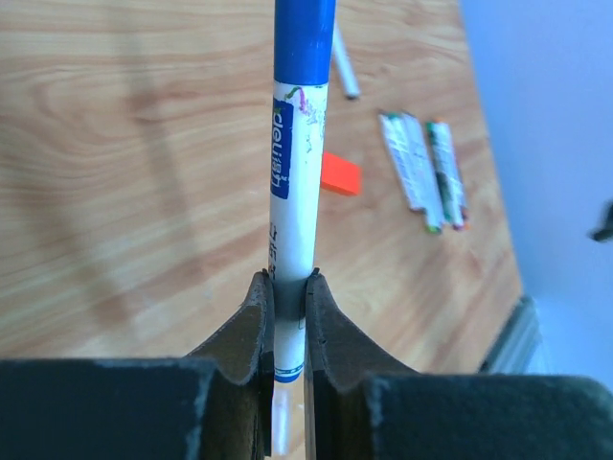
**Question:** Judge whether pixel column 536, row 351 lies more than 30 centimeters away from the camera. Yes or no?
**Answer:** Yes

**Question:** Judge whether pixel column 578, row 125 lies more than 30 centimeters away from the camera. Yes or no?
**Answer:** Yes

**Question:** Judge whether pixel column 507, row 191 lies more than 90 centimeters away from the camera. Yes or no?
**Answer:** No

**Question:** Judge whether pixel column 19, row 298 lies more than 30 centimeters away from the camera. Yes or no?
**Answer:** No

